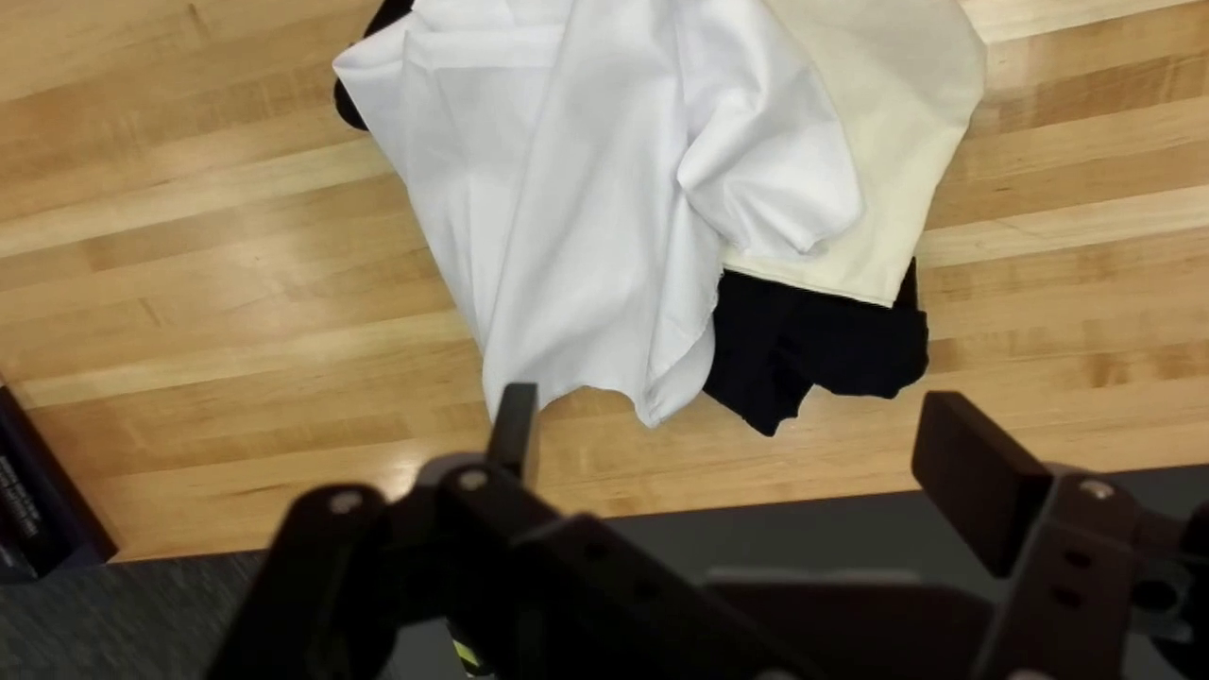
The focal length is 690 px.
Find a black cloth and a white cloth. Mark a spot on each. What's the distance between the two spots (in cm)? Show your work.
Black cloth: at (804, 338), depth ≈ 43.4 cm
White cloth: at (606, 133), depth ≈ 35.8 cm
Offset across the image ≈ 16.3 cm
Depth offset = 43.4 - 35.8 = 7.6 cm
Straight-line distance = √(offset across the image² + depth offset²) = √(16.3² + 7.6²) = 18.0 cm
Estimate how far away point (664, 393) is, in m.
0.419
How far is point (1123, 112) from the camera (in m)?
0.402
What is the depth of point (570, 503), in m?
0.564
